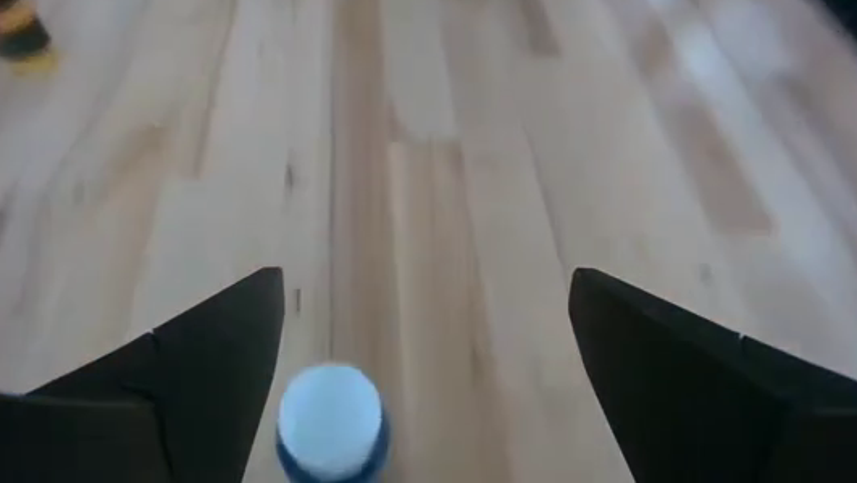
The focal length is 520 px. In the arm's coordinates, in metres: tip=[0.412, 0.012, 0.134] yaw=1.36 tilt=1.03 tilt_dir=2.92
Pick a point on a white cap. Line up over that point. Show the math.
White cap: pixel (331, 412)
Where the gripper would land: (412, 453)
Error right in the picture ≈ -0.025 m
Error up in the picture ≈ -0.012 m, after correcting for the viewing angle (in raw pixels, the point is above the landing spot)
Picture right, in the arm's axes = (cos(yaw), sin(yaw)) = (cos(1.36), sin(1.36)) = (0.209, 0.978)
Picture up, in the arm's axes = (-sin(yaw), cos(yaw)) = (-0.978, 0.209)
Move = error right × picture right + error up × picture up = -0.025 × (0.209, 0.978) + (-0.012) × (-0.978, 0.209) = (0.007, -0.027) m
Target = tip + move = (0.412, 0.012) + (0.007, -0.027) = (0.419, -0.015) m
Distance to move = √(0.007² + (-0.027)²) = 0.028 m
Lined up before the move (within 0.02 m)? 0.028 ≥ 0.02, so no
